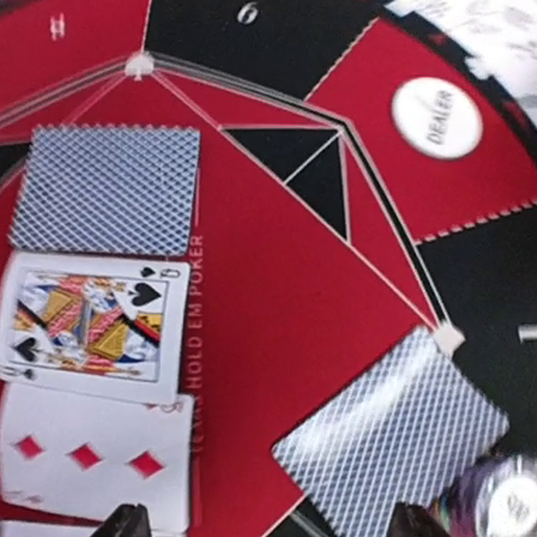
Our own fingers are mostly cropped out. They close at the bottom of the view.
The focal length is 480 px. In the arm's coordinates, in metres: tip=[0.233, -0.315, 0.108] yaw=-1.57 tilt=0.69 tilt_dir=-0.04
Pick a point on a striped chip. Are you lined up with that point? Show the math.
Striped chip: at (502, 508)
Spot straight below the gripper: (263, 468)
Error right in the image ≈ 0.091 m
Error up in the image ≈ -0.018 m
Image right, in the arm's axes = (cos(yaw), sin(yaw)) = (cos(-1.57), sin(-1.57)) = (0.001, -1.000)
Image up, in the arm's axes = (-sin(yaw), cos(yaw)) = (1.000, 0.001)
Move = error right · image right + error up · image up = 0.091 · (0.001, -1.000) + (-0.018) · (1.000, 0.001) = (-0.018, -0.091) m
New position = tip + move = (0.233, -0.315) + (-0.018, -0.091) = (0.215, -0.406) m
Length of the move = √((-0.018)² + (-0.091)²) = 0.093 m
Lined up (within 0.02 m)? 0.093 ≥ 0.02, so no
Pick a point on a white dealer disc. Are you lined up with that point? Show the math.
White dealer disc: at (439, 114)
Spot straight below the gripper: (263, 468)
Error right in the image ≈ 0.089 m
Error up in the image ≈ 0.166 m
Image right, in the arm's axes = (cos(yaw), sin(yaw)) = (cos(-1.57), sin(-1.57)) = (0.001, -1.000)
Image up, in the arm's axes = (-sin(yaw), cos(yaw)) = (1.000, 0.001)
Move = error right · image right + error up · image up = 0.089 · (0.001, -1.000) + 0.166 · (1.000, 0.001) = (0.166, -0.089) m
New position = tip + move = (0.233, -0.315) + (0.166, -0.089) = (0.399, -0.404) m
Length of the move = √(0.166² + (-0.089)²) = 0.188 m
Lined up (within 0.02 m)? 0.188 ≥ 0.02, so no
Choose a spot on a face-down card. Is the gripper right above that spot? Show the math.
Face-down card: at (399, 437)
Spot straight below the gripper: (263, 468)
Error right in the image ≈ 0.057 m
Error up in the image ≈ 0.012 m
Image right, in the arm's axes = (cos(yaw), sin(yaw)) = (cos(-1.57), sin(-1.57)) = (0.001, -1.000)
Image up, in the arm's axes = (-sin(yaw), cos(yaw)) = (1.000, 0.001)
Move = error right · image right + error up · image up = 0.057 · (0.001, -1.000) + 0.012 · (1.000, 0.001) = (0.012, -0.057) m
New position = tip + move = (0.233, -0.315) + (0.012, -0.057) = (0.245, -0.372) m
Length of the move = √(0.012² + (-0.057)²) = 0.058 m
Lined up (within 0.02 m)? 0.058 ≥ 0.02, so no
